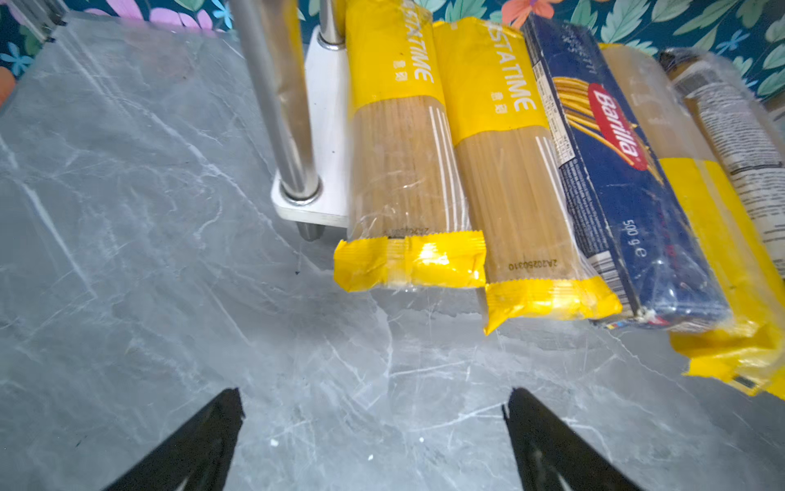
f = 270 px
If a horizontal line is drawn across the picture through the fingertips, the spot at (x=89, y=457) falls below it.
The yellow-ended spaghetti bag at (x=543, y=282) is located 11.7 cm from the end effector's fingertips.
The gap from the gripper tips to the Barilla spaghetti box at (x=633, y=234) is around 18.6 cm.
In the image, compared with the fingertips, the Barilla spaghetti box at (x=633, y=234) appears higher.
